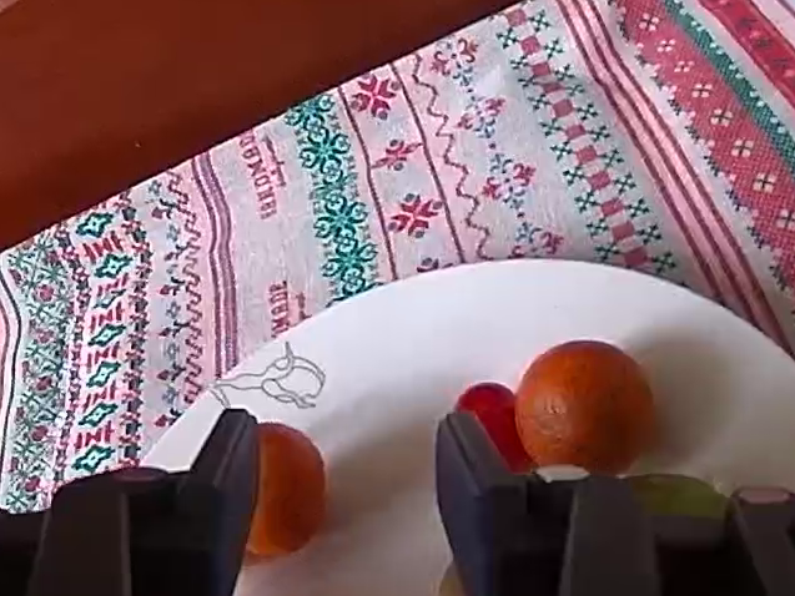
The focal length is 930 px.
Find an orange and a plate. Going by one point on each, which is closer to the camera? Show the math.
Orange: pixel (583, 398), depth ≈ 19.0 cm
Plate: pixel (367, 375), depth ≈ 24.9 cm
Comparison: 19.0 < 24.9
Closer to the camera: orange
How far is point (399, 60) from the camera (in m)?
0.342
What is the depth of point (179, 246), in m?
0.341
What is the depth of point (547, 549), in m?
0.094
